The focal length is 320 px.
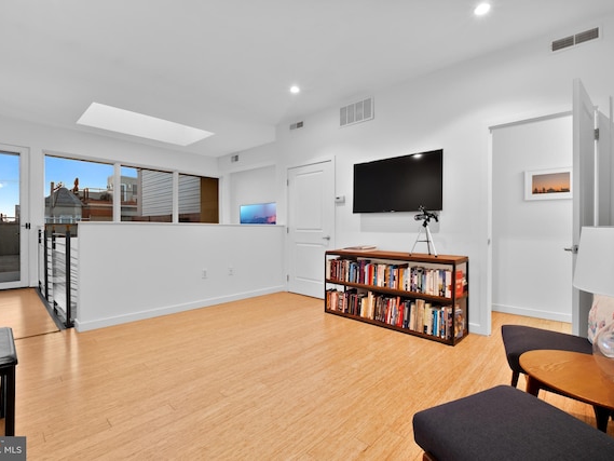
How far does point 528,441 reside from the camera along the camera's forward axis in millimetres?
996

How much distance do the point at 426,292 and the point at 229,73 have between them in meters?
3.16

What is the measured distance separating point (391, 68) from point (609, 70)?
5.87 feet

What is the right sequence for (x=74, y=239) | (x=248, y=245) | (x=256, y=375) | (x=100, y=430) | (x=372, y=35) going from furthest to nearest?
(x=248, y=245) → (x=74, y=239) → (x=372, y=35) → (x=256, y=375) → (x=100, y=430)

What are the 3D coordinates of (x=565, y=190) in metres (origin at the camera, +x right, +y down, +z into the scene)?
(2.81, -0.43, 3.54)

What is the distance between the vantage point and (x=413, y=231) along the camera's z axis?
12.0 feet

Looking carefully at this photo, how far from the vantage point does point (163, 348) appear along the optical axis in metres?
2.74

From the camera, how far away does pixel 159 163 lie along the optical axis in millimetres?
6686

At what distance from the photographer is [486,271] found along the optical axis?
3168mm

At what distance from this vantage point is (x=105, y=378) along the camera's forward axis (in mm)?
2178

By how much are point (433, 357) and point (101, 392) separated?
243 centimetres

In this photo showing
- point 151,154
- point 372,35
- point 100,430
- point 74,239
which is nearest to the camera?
point 100,430

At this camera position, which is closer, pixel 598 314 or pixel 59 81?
pixel 598 314

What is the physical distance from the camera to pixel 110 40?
2.86 meters

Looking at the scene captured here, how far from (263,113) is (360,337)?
11.4ft

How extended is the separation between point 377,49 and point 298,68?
855 millimetres

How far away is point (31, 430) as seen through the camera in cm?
160

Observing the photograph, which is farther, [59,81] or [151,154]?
[151,154]

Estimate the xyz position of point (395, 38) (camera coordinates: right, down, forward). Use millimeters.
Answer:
(802, -1749, 2913)

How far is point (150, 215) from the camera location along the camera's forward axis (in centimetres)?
692

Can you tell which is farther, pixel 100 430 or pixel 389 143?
pixel 389 143

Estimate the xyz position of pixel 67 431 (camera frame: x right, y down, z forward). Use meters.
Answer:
(-1.25, 1.05, 1.61)

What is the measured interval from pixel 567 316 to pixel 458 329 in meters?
1.46
